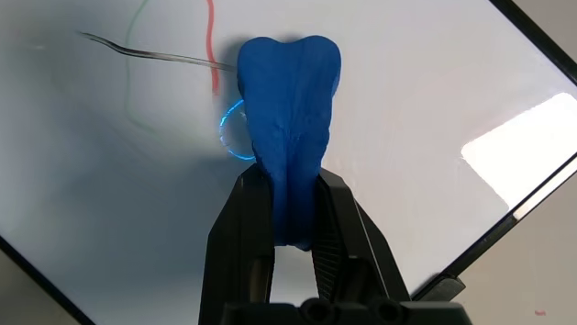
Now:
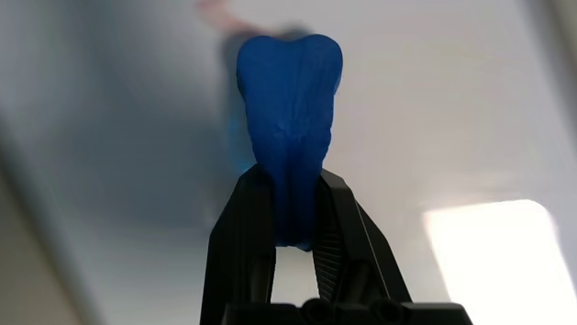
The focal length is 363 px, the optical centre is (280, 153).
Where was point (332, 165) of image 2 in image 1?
hidden
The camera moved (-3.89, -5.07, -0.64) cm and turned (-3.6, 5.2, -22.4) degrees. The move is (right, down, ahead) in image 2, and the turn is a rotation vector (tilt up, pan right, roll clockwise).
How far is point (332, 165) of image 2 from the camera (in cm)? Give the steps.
Match in image 1: hidden, so can't triangulate
Depth by eye ~ 15.9 cm
